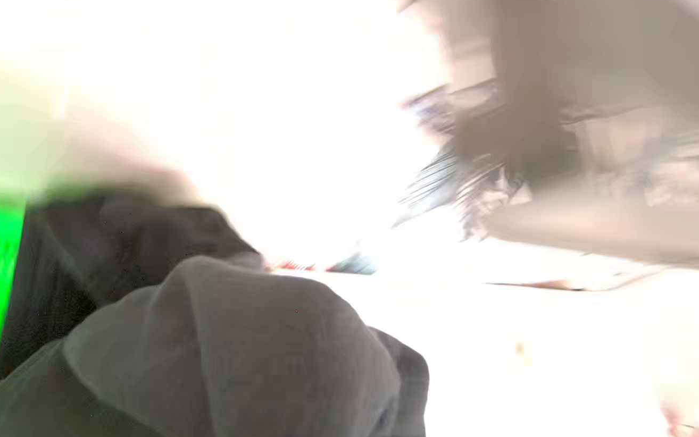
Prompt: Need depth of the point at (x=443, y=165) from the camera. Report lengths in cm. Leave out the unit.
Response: 40.9

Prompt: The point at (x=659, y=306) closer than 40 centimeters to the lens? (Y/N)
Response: N

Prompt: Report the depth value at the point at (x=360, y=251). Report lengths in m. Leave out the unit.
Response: 0.525

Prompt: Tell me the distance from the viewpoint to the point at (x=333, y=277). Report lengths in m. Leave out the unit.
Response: 0.533

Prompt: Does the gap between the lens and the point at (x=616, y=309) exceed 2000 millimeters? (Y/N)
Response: N

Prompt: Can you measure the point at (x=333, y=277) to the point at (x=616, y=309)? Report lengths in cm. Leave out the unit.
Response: 66.5

